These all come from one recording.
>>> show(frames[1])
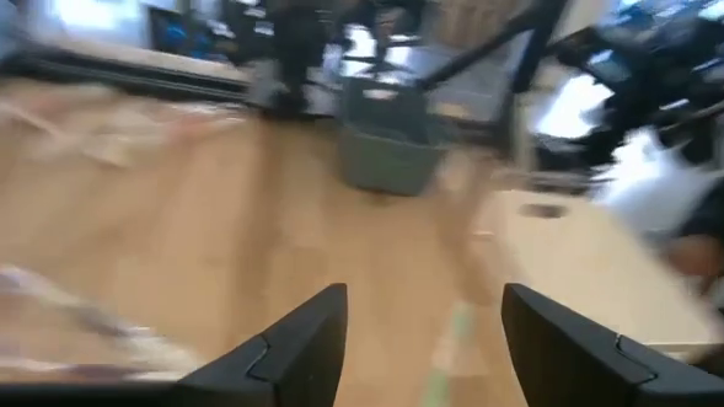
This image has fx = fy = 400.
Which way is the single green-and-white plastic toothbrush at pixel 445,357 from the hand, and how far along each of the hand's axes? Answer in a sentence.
The arm brings its fingertips to the single green-and-white plastic toothbrush at pixel 445,357 by translating the gripper 0.031 m right, 0.166 m down and 0.184 m forward.
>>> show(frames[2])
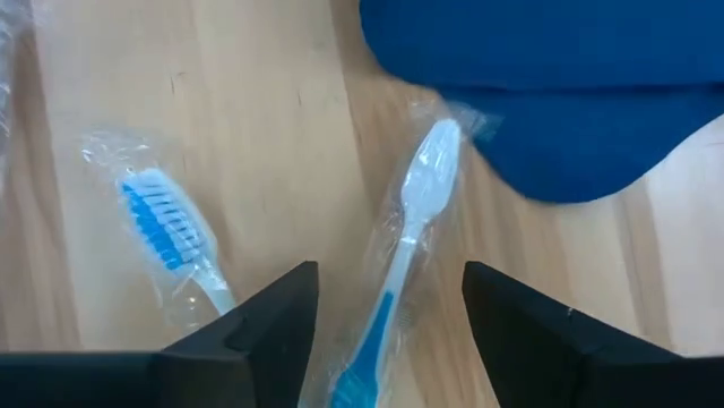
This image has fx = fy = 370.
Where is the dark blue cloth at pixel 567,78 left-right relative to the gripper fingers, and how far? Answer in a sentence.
Taken left-right from the claw, the dark blue cloth at pixel 567,78 is located 0.062 m right.
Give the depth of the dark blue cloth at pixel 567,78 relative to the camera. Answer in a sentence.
The dark blue cloth at pixel 567,78 has a depth from the camera of 0.129 m.
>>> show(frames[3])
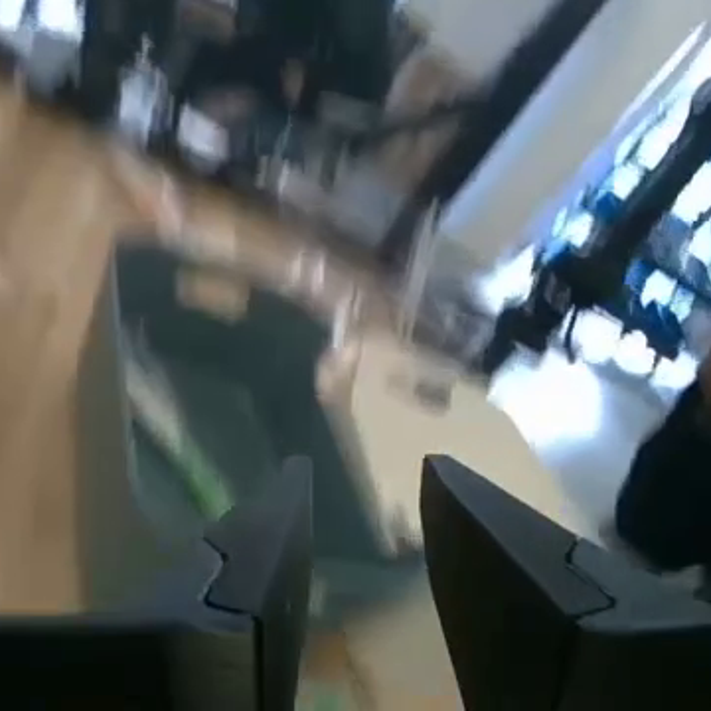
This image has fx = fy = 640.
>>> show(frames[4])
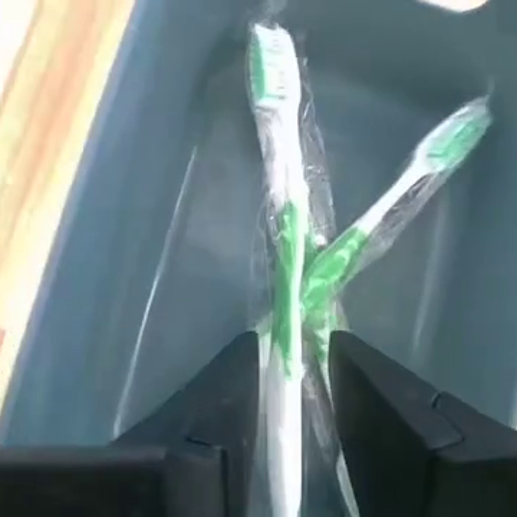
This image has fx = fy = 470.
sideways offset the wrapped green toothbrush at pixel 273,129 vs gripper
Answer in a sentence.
The left/right displacement of the wrapped green toothbrush at pixel 273,129 relative to the tool tip is 0.005 m left.
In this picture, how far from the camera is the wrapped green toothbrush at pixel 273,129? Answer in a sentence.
The range from the camera to the wrapped green toothbrush at pixel 273,129 is 0.164 m.
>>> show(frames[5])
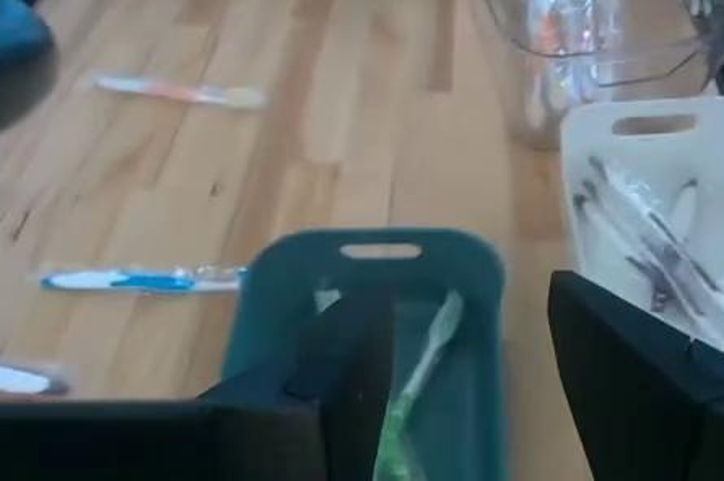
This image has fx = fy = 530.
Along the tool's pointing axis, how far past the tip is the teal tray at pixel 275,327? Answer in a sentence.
Counting only the direction the gripper points, the teal tray at pixel 275,327 is ahead of the jaw tips by 0.164 m.
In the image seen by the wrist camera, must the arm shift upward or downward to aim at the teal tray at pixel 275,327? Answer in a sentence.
In the wrist camera frame, the gripper points at the teal tray at pixel 275,327 by going down.
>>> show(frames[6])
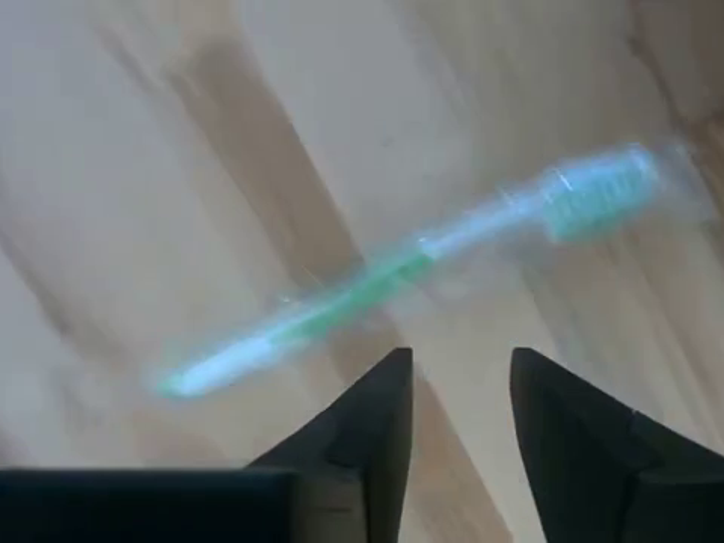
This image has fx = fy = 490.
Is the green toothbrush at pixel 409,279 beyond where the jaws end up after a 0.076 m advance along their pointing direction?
no
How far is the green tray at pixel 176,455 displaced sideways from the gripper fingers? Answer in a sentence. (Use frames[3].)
To be in line with the green tray at pixel 176,455, the fingertips should slide 0.086 m left.
